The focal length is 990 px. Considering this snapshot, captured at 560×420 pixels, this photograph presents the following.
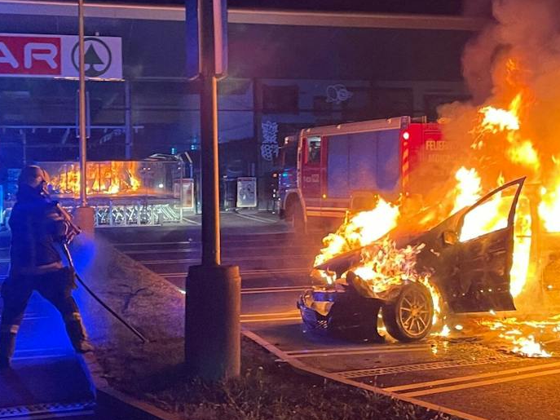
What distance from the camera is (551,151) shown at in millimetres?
11155

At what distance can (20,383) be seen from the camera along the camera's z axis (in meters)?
8.60

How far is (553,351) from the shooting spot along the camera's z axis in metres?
9.29

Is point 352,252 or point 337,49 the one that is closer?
point 352,252

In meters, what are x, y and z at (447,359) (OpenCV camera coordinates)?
(1.53, 1.36, 9.07)

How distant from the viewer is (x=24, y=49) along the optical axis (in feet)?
106

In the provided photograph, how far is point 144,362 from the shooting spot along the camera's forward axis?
8.54m

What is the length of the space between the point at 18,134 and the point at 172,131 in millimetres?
6066

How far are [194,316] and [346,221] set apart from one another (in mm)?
4650

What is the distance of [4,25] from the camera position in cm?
3623

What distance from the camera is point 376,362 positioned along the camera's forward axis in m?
9.01

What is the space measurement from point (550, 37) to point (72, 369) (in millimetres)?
7676

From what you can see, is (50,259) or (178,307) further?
(178,307)

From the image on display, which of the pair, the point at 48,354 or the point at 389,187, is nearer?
the point at 48,354

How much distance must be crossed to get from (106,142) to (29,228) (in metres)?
30.4

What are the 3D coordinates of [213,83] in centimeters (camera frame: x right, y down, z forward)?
(-52, -100, 776)

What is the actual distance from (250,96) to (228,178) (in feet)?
11.5

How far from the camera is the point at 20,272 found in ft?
29.4

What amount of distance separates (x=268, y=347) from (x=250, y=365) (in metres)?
1.30

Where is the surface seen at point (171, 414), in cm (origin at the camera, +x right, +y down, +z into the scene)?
(-73, 137, 674)

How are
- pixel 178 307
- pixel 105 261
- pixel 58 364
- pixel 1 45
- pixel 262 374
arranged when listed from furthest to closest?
pixel 1 45, pixel 105 261, pixel 178 307, pixel 58 364, pixel 262 374

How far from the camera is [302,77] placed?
4038cm

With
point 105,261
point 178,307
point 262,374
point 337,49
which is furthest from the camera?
point 337,49
